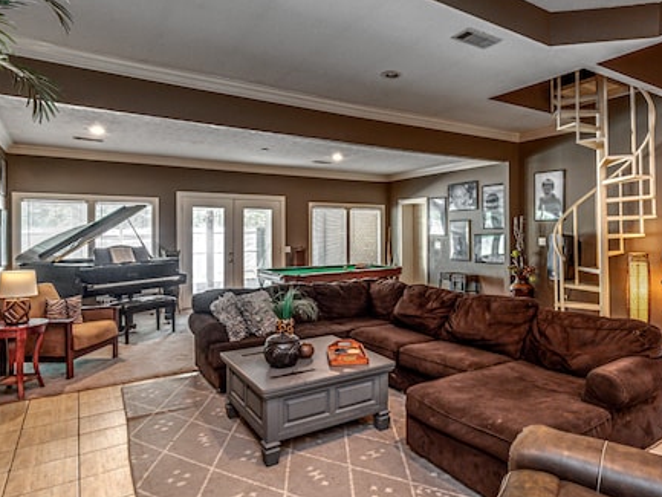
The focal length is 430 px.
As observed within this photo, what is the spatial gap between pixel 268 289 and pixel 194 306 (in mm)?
721

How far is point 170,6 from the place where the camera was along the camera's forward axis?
297cm

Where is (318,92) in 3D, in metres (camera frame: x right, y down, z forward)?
(-0.11, -1.69, 4.63)

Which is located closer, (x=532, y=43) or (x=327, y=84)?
(x=532, y=43)

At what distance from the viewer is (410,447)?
2541 millimetres

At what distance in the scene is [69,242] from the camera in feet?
19.4

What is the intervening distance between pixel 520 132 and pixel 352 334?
15.0ft

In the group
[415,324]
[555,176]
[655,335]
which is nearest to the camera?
[655,335]

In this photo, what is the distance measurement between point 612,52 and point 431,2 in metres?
1.81

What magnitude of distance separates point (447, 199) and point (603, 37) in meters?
5.09

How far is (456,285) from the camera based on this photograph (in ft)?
25.6

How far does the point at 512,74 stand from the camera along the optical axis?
3.89 meters

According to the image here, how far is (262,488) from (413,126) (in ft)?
15.3

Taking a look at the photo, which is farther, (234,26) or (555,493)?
(234,26)

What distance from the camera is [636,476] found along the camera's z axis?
1.31m

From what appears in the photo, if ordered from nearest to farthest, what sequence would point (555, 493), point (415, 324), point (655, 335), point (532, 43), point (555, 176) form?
point (555, 493)
point (655, 335)
point (532, 43)
point (415, 324)
point (555, 176)

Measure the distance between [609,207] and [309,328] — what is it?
14.3 feet

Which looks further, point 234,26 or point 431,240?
point 431,240

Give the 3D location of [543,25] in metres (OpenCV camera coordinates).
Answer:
(1.68, -1.76, 3.17)

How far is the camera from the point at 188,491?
2.34m

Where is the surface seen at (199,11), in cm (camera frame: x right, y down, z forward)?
(-88, -162, 300)

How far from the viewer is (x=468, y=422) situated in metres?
2.12

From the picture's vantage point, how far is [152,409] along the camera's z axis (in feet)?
11.4
